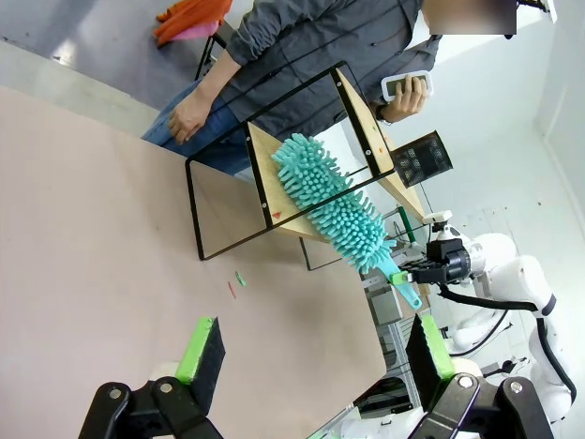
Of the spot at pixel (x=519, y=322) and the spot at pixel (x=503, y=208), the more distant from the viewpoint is the spot at pixel (x=503, y=208).
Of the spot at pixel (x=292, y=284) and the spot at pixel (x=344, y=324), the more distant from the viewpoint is the spot at pixel (x=344, y=324).
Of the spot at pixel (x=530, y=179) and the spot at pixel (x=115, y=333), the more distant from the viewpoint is the spot at pixel (x=530, y=179).
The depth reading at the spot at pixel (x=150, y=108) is 1.89 m.
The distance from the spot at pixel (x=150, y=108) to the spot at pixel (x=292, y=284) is 1.62 m.
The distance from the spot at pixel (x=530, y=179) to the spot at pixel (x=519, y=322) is 1.69 m.
